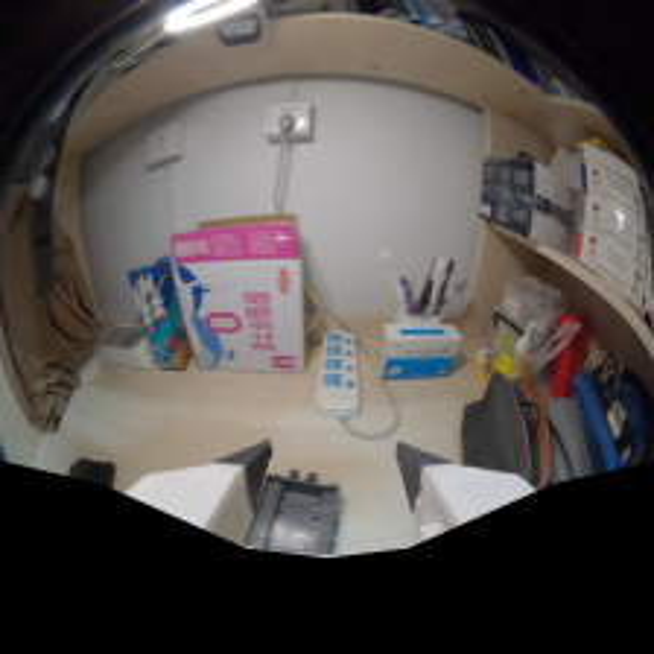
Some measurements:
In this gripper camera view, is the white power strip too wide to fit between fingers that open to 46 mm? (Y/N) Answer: Y
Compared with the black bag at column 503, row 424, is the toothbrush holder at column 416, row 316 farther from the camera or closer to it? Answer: farther
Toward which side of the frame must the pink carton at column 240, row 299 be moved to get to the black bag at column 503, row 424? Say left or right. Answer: right
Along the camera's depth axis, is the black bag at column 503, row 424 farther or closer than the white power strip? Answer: closer
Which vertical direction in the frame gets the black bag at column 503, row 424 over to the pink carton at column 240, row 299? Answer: up
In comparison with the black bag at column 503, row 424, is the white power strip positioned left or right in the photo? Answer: left
